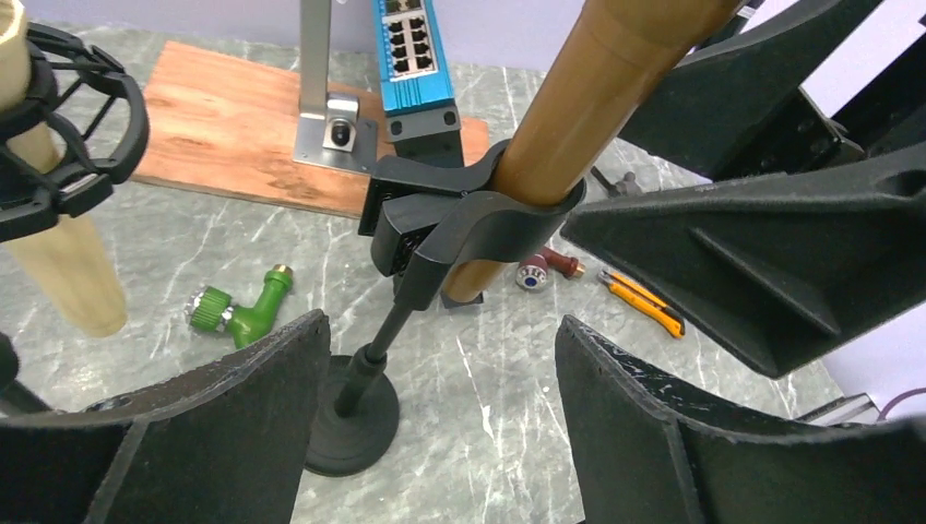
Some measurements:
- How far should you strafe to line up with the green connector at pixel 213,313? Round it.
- Left by 21 centimetres
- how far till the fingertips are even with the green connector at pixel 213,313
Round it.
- Approx. 14 centimetres
